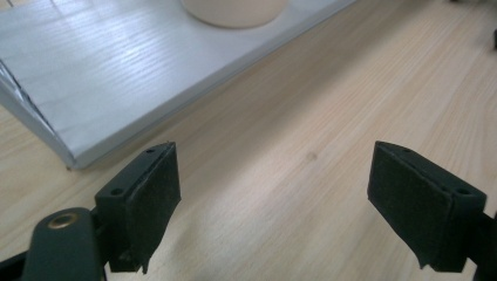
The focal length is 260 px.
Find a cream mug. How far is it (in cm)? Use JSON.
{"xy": [235, 14], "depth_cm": 18.4}
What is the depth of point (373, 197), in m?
0.094
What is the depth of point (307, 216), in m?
0.125
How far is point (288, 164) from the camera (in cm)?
14.1
